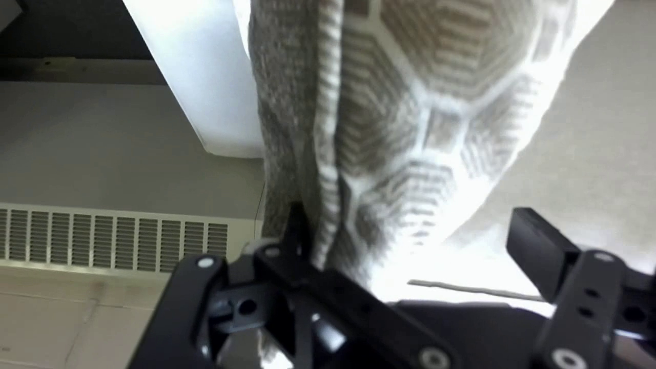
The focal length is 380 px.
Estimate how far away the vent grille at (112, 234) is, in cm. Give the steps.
Physical size: about 13.2 cm
Endpoints: (111, 268), (114, 212)
Apparent size = sqrt((114 - 111)^2 + (268 - 212)^2) = 56 px
Distance from the camera = focal length * physical size / apparent size = 380 * 13.2 / 56 = 89.6 cm
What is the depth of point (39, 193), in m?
0.893
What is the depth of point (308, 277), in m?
0.097
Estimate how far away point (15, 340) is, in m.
0.864
